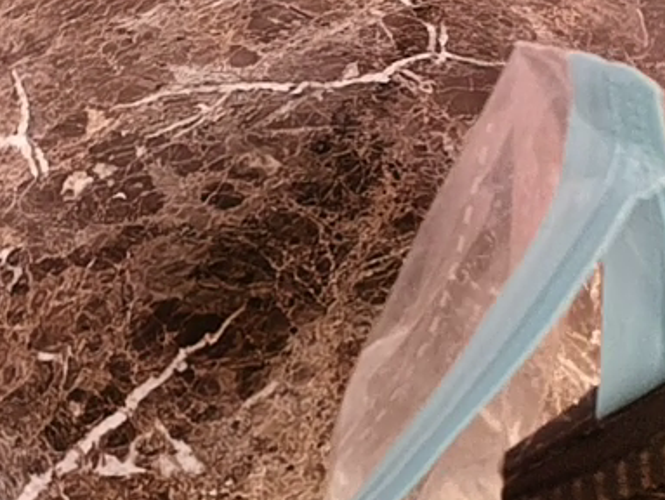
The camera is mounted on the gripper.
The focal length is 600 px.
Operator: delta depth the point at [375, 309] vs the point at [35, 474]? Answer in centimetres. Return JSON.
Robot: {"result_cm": 5.6}
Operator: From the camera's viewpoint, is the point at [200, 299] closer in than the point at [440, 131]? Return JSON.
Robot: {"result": true}
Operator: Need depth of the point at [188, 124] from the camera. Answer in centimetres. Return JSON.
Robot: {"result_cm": 28.4}
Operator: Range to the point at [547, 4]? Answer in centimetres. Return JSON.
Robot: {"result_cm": 37.5}
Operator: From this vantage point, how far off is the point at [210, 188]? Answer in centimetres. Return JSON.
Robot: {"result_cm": 27.3}
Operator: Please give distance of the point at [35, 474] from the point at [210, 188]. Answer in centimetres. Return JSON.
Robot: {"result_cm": 15.1}
